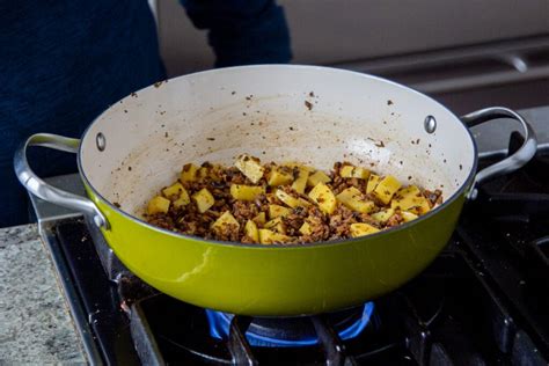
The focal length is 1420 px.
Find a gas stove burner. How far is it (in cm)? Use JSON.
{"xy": [292, 327], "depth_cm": 101.6}
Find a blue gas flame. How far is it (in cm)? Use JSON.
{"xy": [263, 341], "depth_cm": 101.1}
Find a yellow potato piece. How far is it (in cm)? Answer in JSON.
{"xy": [354, 200], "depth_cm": 111.2}
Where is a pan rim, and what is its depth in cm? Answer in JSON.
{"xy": [292, 244], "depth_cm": 92.3}
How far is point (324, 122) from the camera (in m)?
1.186
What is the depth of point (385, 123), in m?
1.153
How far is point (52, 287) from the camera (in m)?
1.082
